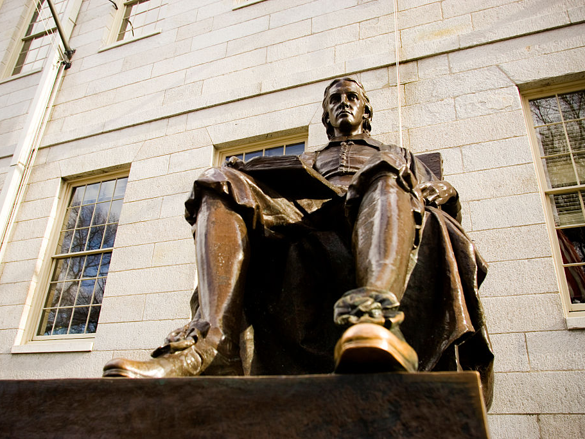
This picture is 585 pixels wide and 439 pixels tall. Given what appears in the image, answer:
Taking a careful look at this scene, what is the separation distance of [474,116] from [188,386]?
3906 mm

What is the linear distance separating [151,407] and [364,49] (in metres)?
4.80

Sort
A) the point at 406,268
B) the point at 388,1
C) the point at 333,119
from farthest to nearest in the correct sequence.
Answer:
the point at 388,1 > the point at 333,119 > the point at 406,268

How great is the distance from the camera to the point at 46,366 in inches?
185

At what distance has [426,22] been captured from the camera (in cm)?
505

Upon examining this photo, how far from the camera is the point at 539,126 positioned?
426 cm

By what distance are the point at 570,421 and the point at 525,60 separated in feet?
9.99

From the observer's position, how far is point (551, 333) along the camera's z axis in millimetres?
3253

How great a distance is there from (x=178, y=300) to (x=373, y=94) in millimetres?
2785

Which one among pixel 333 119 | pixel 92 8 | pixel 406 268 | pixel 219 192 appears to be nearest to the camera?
pixel 406 268

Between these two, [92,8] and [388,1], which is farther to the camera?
[92,8]

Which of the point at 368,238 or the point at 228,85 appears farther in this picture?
the point at 228,85

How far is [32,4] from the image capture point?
28.6 feet

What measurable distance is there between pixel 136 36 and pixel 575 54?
223 inches

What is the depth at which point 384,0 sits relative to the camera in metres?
5.40

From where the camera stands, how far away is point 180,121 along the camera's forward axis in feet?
18.6

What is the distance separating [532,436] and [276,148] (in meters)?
3.47

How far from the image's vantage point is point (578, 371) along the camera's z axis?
3.11 metres

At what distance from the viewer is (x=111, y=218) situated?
5.67 metres

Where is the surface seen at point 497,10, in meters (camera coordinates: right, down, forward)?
(2.02, -2.05, 4.76)

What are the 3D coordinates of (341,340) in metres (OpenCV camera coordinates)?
(0.11, 0.27, 1.06)

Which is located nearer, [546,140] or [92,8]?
[546,140]

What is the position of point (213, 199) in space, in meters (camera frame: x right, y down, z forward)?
(-0.29, -0.07, 1.74)
